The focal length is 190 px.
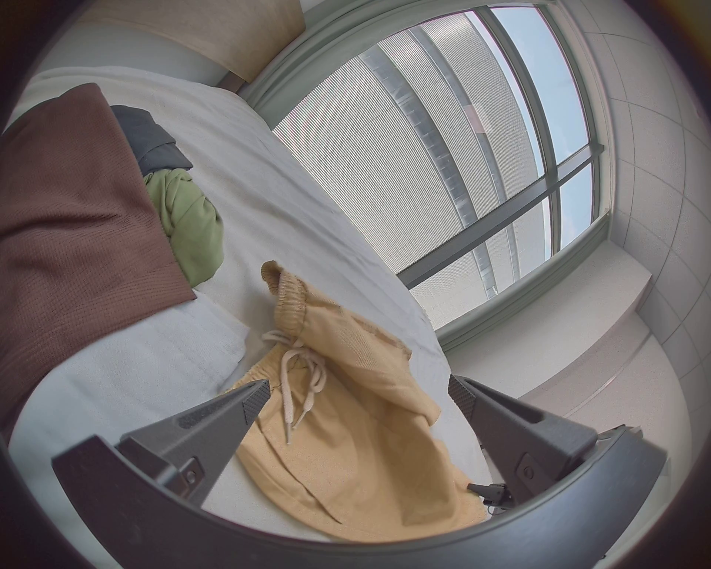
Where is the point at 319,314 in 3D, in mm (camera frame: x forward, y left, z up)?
(180, 34, -28)

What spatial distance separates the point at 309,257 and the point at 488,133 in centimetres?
146.4

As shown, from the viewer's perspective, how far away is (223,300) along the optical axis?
0.170m

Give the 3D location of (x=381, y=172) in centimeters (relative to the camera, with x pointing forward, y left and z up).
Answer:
(104.7, -16.3, 67.9)

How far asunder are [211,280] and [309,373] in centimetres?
14.3

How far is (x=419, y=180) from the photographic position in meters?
1.095

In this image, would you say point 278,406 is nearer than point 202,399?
No

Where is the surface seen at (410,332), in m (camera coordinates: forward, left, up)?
(0.750, -0.225, -0.191)

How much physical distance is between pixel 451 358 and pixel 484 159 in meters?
1.882

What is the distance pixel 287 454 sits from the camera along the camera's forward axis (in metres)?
0.130

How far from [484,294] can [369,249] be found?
1338 millimetres

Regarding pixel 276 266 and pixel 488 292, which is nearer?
pixel 276 266

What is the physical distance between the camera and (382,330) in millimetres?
446

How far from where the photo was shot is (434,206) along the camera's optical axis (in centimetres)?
121.4

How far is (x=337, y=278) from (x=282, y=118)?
0.929 metres

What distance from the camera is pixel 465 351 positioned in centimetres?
181.9

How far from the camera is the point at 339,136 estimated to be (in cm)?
89.4

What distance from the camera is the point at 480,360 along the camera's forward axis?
166.3 centimetres

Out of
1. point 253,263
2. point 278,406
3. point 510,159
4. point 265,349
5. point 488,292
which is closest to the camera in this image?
point 278,406

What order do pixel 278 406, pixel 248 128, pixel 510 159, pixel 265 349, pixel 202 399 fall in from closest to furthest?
pixel 202 399, pixel 278 406, pixel 265 349, pixel 248 128, pixel 510 159

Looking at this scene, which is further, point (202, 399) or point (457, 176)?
point (457, 176)

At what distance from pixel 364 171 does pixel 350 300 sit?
3.063ft

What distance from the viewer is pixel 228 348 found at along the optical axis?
14.1 centimetres
